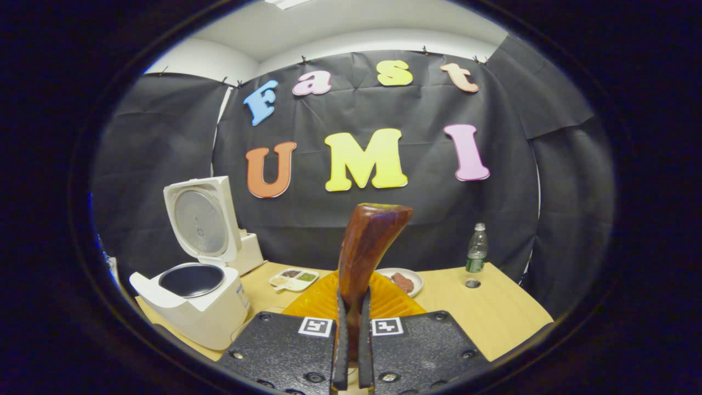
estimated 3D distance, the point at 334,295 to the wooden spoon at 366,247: 5.0 cm
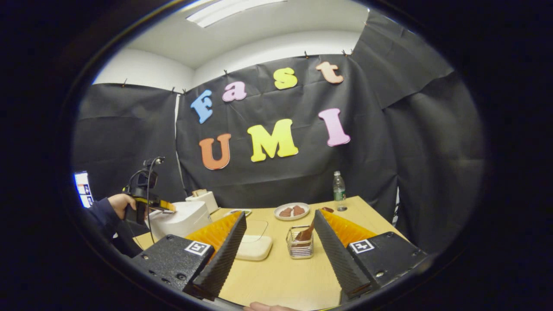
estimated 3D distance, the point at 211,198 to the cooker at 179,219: 56.7 cm
